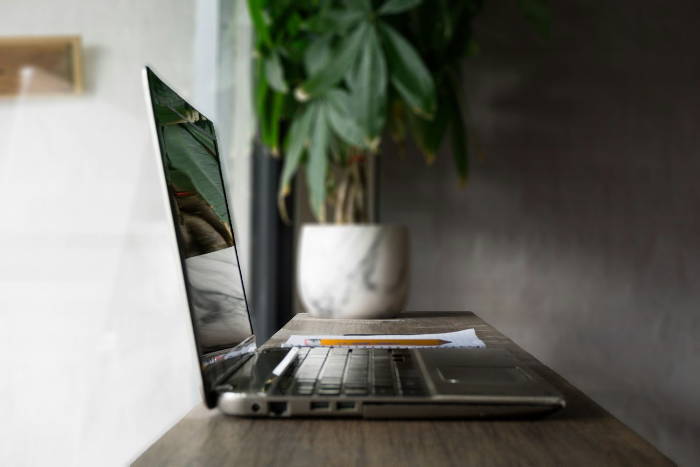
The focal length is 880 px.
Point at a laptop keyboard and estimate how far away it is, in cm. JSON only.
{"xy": [351, 372], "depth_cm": 67.8}
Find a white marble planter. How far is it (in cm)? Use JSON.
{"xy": [353, 270], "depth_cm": 111.3}
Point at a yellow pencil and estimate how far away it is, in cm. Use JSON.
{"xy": [375, 342], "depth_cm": 85.4}
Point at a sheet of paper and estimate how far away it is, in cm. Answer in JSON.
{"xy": [448, 336], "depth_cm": 89.7}
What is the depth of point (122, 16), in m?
0.88
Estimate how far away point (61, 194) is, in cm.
78.5
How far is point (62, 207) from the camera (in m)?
0.79
